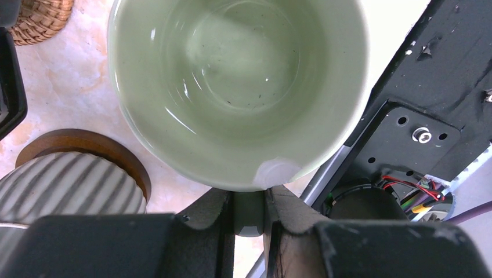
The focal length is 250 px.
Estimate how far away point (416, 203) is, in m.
0.241
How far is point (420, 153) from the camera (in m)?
0.212
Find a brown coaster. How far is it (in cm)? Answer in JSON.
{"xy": [64, 140], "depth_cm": 19.5}
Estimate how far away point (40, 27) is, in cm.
15.8
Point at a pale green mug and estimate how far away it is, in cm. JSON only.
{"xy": [238, 72], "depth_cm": 16.0}
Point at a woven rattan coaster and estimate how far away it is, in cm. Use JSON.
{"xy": [43, 14], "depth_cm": 15.5}
